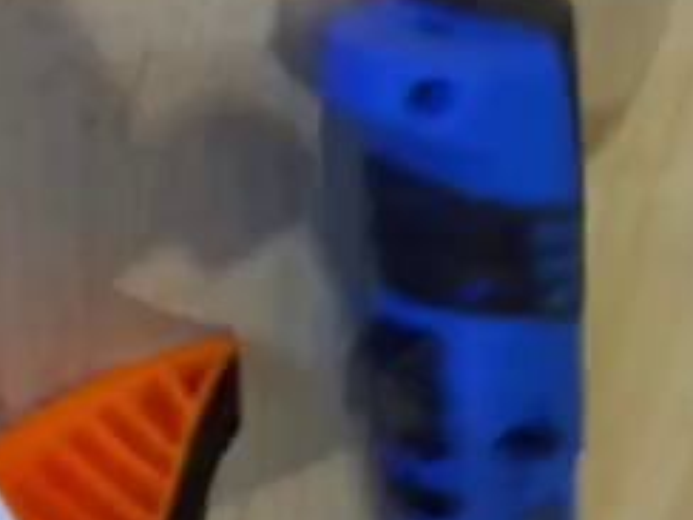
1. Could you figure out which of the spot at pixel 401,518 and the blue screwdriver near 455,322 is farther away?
spot at pixel 401,518
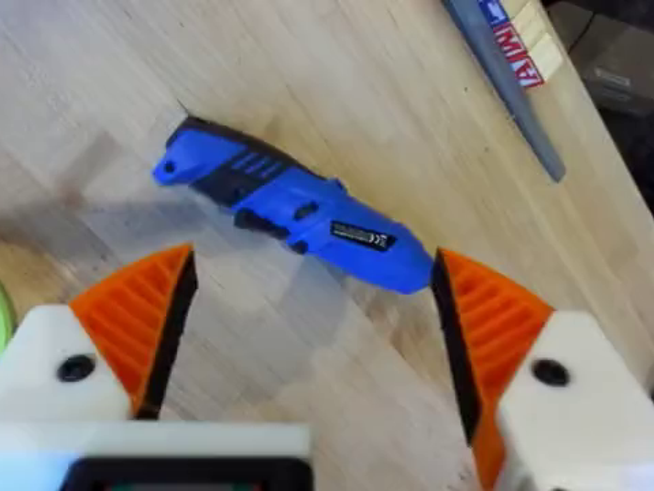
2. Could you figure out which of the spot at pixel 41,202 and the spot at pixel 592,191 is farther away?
spot at pixel 592,191
